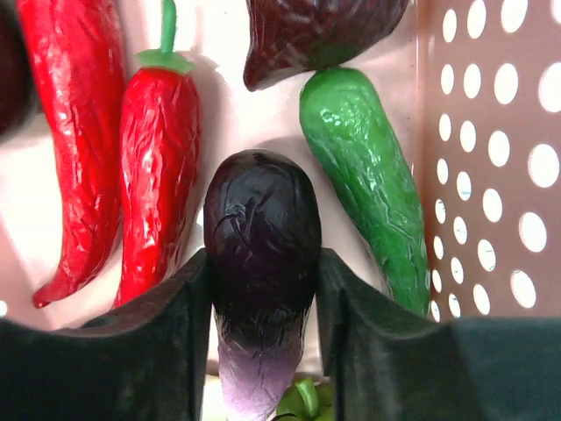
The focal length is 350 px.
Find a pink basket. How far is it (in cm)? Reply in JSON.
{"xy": [492, 176], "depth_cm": 8.7}
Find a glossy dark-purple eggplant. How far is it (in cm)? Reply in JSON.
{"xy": [262, 220], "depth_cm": 10.9}
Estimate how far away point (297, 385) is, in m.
0.166
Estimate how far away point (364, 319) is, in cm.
7.2
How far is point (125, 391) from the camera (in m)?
0.059
